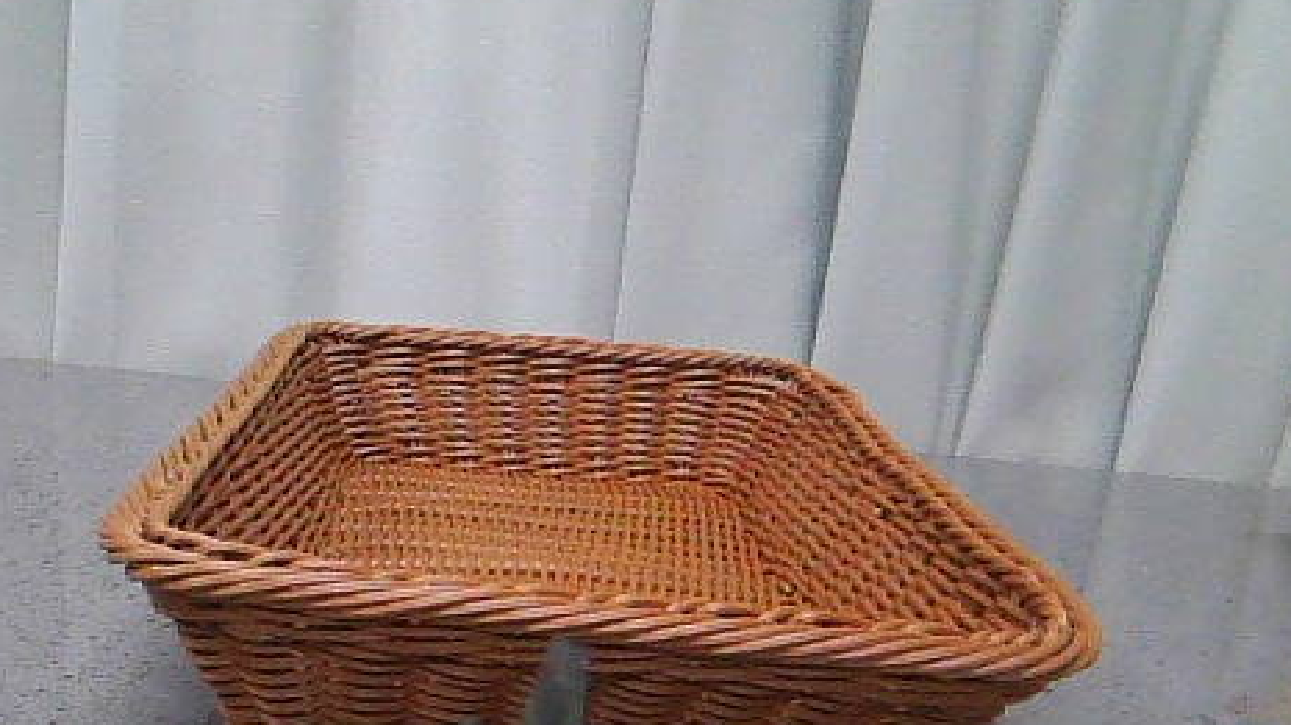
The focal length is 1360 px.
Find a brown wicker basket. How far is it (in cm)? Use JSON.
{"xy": [595, 540], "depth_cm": 53.9}
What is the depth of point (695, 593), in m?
0.489
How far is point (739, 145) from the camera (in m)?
0.749
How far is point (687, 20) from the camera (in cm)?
72.6
